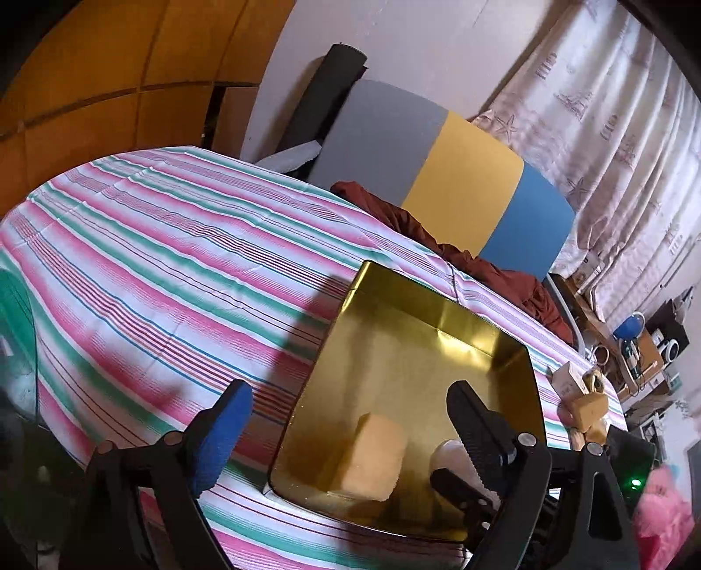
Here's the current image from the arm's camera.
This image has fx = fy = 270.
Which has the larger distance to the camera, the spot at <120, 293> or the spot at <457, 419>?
the spot at <120, 293>
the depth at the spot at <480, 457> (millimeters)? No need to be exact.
77 millimeters
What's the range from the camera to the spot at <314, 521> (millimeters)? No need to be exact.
157 millimeters
